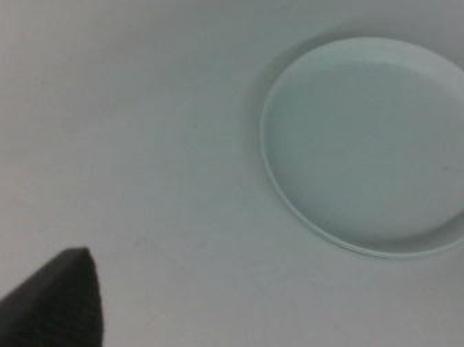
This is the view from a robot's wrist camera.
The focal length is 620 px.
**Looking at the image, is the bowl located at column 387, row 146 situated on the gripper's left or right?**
It's right for the bowl located at column 387, row 146.

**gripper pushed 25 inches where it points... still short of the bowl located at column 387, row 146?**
no

